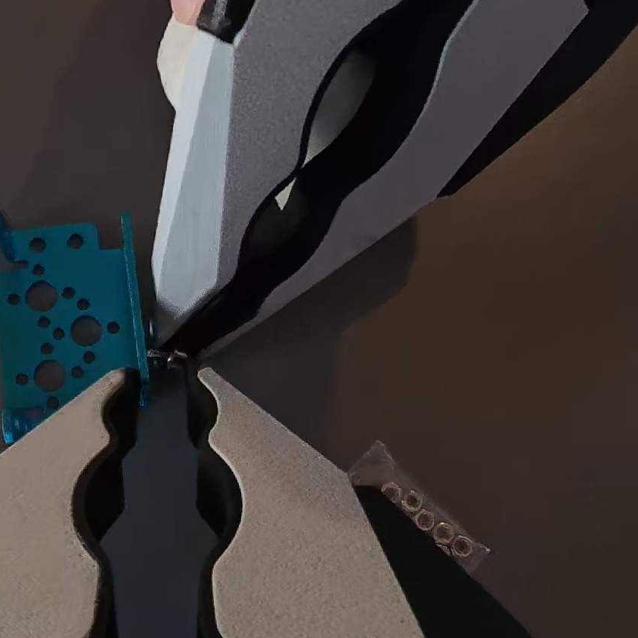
Depth estimate for the screw seen at (168,354), please. Use cm. Use a full sentence.
The range from the camera to the screw seen at (168,354) is 14.5 cm.
Estimate the camera's range to the blue perforated metal bracket seen at (54,329). Use cm. Use a full sentence.
The blue perforated metal bracket seen at (54,329) is at a depth of 14.7 cm.
Estimate the camera's range to the spot at (384,565). Use cm. Use a full sentence.
The distance between the camera and the spot at (384,565) comes out to 8.2 cm.
Compute the depth of the spot at (233,379) in camera coordinates. Use cm. Use a full sentence.
The spot at (233,379) appears at a camera distance of 15.7 cm.
Measure the blue perforated metal bracket seen at (54,329) to the screw seen at (168,354), straight line. Use cm. Use a full sentence.
In the real scene, the blue perforated metal bracket seen at (54,329) and the screw seen at (168,354) are separated by 3.1 cm, point to point.
what depth is the spot at (180,224) at
Use cm. Use a full sentence.
Relative to the camera, the spot at (180,224) sits at a depth of 12.7 cm.
How far does the camera sit from the spot at (88,180) (cm)? Use a full sentence.
The depth at the spot at (88,180) is 16.2 cm.
